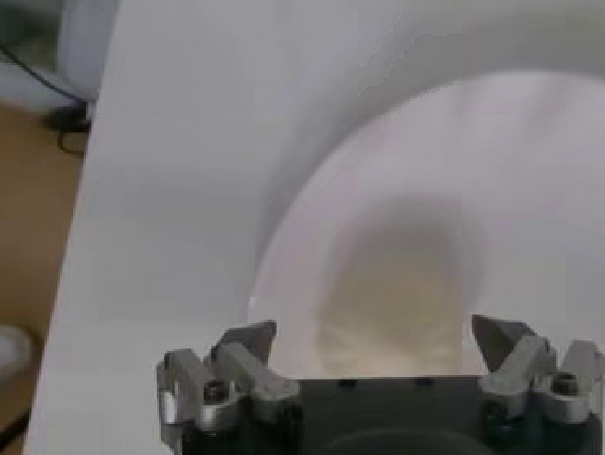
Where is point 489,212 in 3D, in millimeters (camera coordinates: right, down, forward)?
(108, -9, 299)

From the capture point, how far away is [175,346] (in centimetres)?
31.7

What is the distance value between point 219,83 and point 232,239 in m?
0.092

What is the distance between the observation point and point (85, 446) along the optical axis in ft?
1.050

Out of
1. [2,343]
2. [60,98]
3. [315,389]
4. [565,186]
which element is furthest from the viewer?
[2,343]

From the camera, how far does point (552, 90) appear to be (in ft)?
0.913

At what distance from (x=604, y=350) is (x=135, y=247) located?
0.915 ft

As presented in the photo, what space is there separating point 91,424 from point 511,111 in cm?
29.6

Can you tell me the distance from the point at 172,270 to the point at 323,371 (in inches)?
4.10

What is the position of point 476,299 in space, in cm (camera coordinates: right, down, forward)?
(10.1, 4.2, 30.1)

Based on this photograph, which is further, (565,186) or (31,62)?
(31,62)

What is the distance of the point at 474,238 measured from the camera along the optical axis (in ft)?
0.986

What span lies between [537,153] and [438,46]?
8.6cm

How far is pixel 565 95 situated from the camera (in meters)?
0.278

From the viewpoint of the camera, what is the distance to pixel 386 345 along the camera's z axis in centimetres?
30.3

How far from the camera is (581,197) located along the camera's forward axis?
0.961 ft

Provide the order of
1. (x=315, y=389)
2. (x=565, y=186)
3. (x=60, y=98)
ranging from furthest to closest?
(x=60, y=98), (x=565, y=186), (x=315, y=389)

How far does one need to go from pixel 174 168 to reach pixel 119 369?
0.119m

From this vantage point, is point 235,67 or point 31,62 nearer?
point 235,67

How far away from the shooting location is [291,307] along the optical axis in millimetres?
296

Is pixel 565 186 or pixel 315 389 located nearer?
pixel 315 389

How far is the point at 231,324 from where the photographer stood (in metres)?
0.316

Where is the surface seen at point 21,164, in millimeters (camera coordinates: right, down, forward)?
(-543, -123, 1101)
